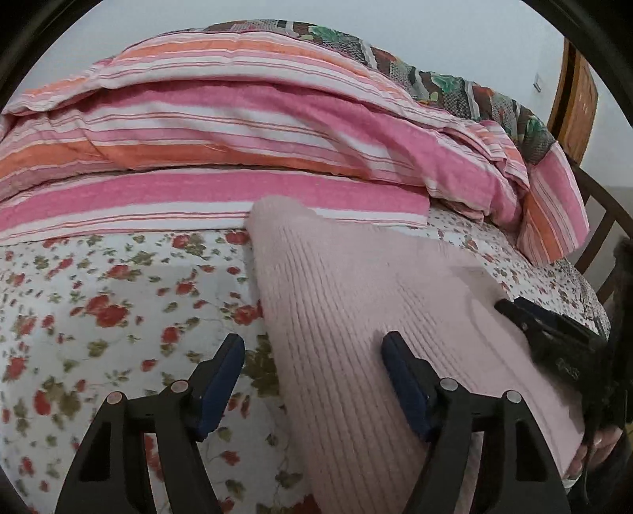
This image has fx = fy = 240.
Prompt: Find the pink ribbed garment and give the pixel. Answer in JSON.
Response: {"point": [356, 316]}

Prompt: Compute the depth of pixel [340, 187] in camera coordinates. Measure in meters. Round it. Answer in JSON.
Response: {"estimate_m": 0.29}

Prompt: Distance of pixel [340, 354] from the lens, in meters? Round it. Answer in JSON.
Response: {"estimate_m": 0.11}

